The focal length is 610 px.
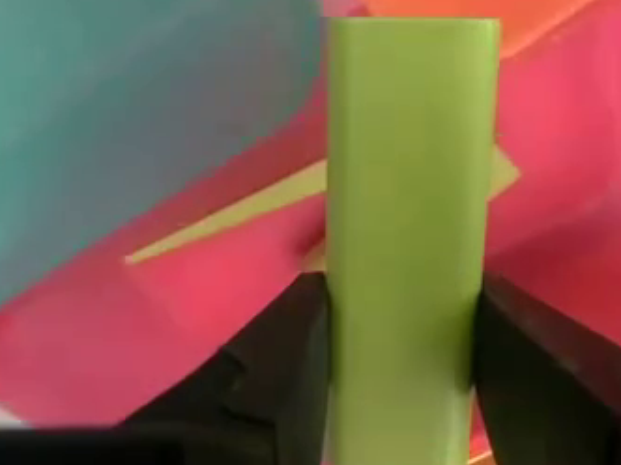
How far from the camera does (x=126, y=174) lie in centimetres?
18.6

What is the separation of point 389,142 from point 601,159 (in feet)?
0.503

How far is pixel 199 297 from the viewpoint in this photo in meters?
0.220

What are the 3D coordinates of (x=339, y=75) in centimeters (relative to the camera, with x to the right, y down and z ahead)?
(0.4, -2.2, 8.6)

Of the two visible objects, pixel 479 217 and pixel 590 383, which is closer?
pixel 590 383

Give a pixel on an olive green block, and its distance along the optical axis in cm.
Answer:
(412, 249), 9.1 cm

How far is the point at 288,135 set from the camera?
184mm

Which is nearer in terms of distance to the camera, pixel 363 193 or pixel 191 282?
pixel 363 193

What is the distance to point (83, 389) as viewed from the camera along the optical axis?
234 millimetres

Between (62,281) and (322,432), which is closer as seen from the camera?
(322,432)

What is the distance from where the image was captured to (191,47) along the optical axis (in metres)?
0.163

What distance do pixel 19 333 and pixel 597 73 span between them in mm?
212

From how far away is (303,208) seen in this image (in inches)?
7.99

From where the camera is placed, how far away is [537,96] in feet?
0.624

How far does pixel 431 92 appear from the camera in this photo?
0.084 metres

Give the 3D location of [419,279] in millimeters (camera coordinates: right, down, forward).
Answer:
(17, 7, 93)

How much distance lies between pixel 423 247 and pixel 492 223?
0.138 meters

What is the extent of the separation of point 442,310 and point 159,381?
0.175m
